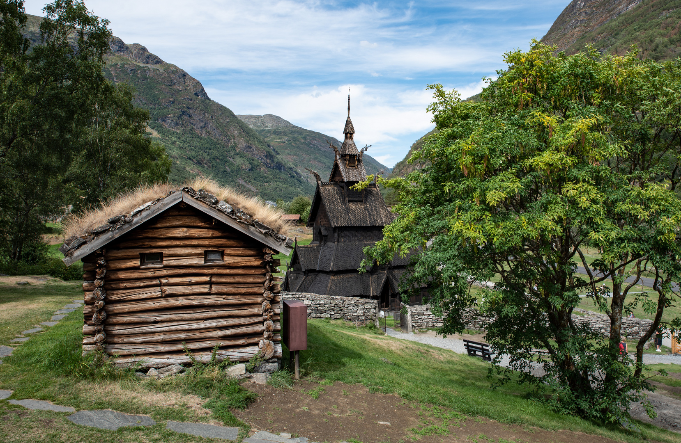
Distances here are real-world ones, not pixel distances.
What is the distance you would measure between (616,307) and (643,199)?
375 centimetres

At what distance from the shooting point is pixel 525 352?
41.2 feet

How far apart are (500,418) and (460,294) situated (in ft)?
10.8

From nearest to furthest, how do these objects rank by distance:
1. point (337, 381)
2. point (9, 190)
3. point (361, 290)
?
1. point (337, 381)
2. point (9, 190)
3. point (361, 290)

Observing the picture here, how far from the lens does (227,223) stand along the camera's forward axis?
9078 millimetres

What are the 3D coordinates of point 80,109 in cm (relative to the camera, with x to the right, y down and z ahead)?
(-1527, -659, 2261)

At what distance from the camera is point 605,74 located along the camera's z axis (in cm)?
1116

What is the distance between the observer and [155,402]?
24.7 ft

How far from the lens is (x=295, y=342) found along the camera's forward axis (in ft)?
32.5

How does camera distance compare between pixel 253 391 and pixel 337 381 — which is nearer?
pixel 253 391

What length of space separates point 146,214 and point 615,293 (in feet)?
44.2

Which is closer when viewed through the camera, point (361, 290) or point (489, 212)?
point (489, 212)

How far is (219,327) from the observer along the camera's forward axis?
936 centimetres

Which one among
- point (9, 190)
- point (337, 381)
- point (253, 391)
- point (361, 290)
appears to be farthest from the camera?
point (361, 290)

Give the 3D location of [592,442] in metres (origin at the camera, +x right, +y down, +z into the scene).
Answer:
(6.24, 5.48, 9.52)

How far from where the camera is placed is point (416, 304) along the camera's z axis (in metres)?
27.6

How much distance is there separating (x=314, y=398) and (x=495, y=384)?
7.44 metres

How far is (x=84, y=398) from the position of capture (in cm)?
725

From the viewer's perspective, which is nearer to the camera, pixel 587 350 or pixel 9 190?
pixel 587 350

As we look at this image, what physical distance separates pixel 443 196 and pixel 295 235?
537cm

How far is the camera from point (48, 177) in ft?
76.2

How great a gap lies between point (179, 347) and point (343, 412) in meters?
4.05

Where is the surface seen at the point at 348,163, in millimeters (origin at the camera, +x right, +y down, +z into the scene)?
(638, -4661, 30688)
